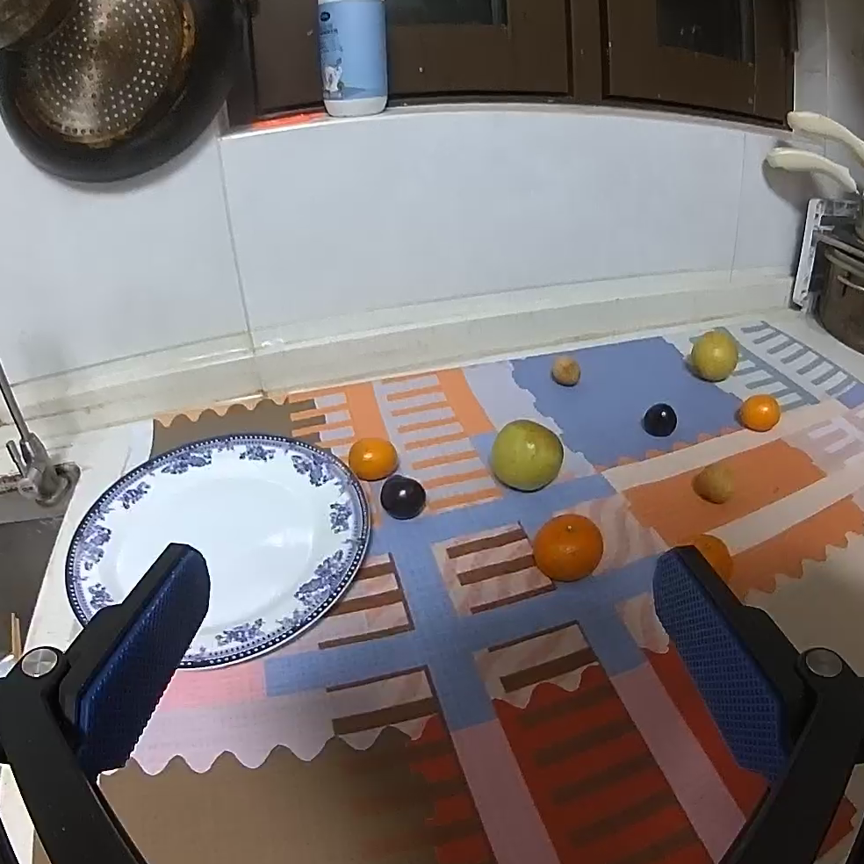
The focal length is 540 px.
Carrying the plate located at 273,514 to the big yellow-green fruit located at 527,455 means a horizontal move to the right in the frame.
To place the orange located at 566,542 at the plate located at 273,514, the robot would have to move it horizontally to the left in the image.
